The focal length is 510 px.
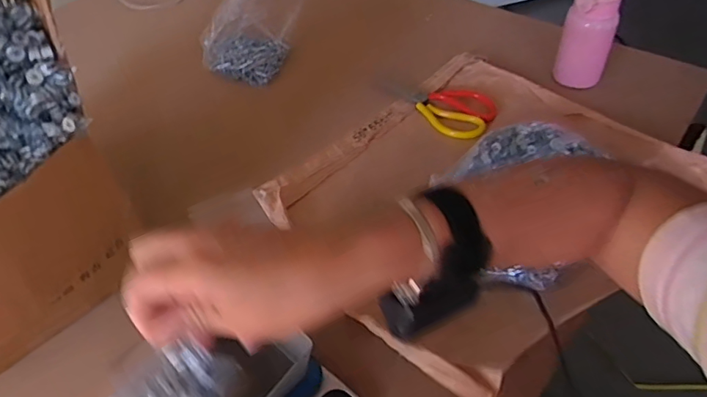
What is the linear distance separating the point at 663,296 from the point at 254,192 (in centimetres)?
53.8

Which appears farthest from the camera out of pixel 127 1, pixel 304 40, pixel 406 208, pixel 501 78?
pixel 127 1

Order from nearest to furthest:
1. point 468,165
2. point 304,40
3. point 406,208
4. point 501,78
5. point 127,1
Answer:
1. point 406,208
2. point 468,165
3. point 501,78
4. point 304,40
5. point 127,1

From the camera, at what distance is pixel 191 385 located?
1.101 feet

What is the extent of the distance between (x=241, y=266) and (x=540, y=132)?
0.563m

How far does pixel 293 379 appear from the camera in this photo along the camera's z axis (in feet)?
1.653

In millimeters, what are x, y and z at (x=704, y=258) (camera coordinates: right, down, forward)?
(188, 32, 275)

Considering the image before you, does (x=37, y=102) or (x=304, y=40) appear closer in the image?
(x=37, y=102)

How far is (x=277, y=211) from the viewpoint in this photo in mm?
718

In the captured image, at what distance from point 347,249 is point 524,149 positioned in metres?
0.508

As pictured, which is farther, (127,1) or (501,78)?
(127,1)

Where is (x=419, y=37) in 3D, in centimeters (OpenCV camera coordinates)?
(13.1, -32.0, 102.4)

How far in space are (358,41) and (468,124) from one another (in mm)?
320

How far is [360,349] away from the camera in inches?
22.18

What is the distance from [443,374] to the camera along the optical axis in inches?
20.42

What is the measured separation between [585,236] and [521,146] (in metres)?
0.378

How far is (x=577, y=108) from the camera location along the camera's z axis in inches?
32.16

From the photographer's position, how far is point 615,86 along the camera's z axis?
3.049 ft

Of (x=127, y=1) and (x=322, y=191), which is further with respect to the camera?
(x=127, y=1)

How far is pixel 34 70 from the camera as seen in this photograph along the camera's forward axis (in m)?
0.471

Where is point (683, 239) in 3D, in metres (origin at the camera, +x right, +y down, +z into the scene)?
(0.185, 0.023, 0.289)

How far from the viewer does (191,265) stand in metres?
0.283

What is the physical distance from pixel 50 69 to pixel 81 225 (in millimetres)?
168
